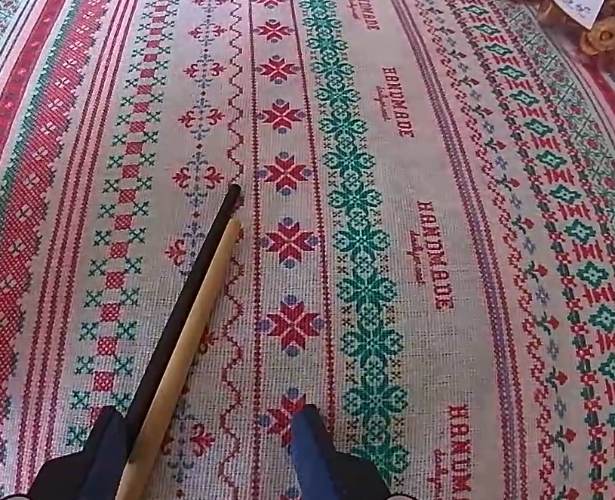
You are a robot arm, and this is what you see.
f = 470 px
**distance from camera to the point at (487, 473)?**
Estimated at 4.6 inches.

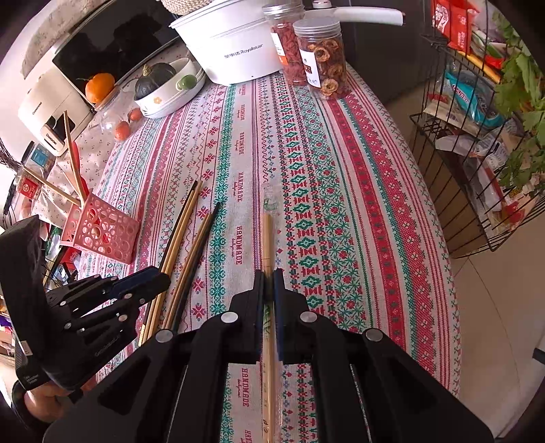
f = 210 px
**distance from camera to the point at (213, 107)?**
Estimated at 12.8 inches.

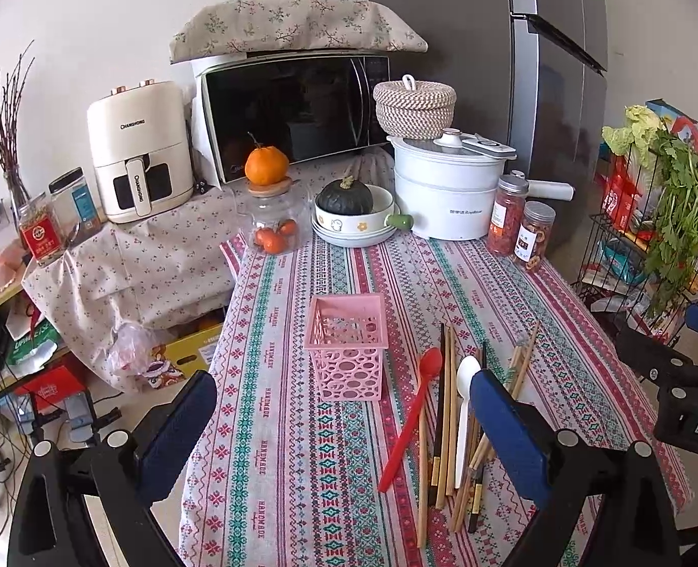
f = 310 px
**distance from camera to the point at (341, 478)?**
Estimated at 10.4 inches.

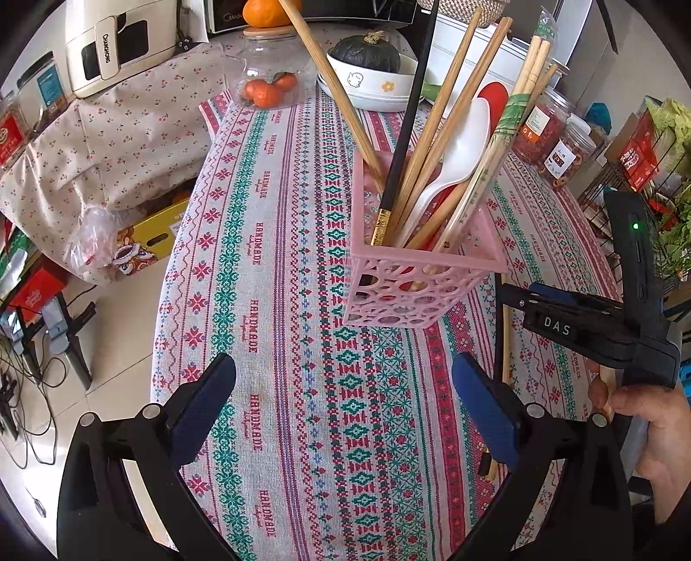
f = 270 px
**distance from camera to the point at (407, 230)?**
Estimated at 6.1 inches.

